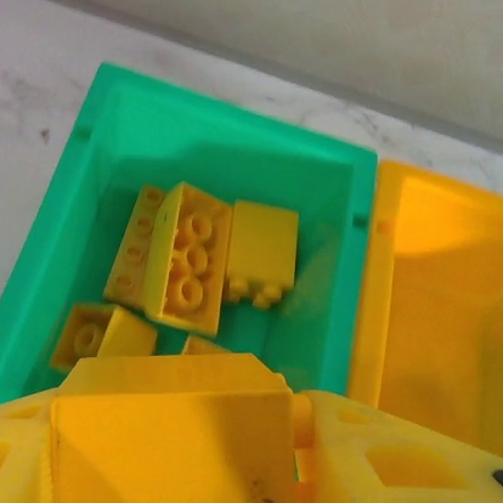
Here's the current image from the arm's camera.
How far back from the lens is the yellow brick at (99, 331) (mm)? Around 210mm.
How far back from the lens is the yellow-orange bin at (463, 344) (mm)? Around 259mm.
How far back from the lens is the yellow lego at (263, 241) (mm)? Around 221mm.
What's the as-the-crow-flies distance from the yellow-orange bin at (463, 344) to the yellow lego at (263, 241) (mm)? About 135mm, straight-line.
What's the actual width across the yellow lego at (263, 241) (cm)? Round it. I'd say 3cm.
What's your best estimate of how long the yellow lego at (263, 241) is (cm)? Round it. Roughly 5cm.
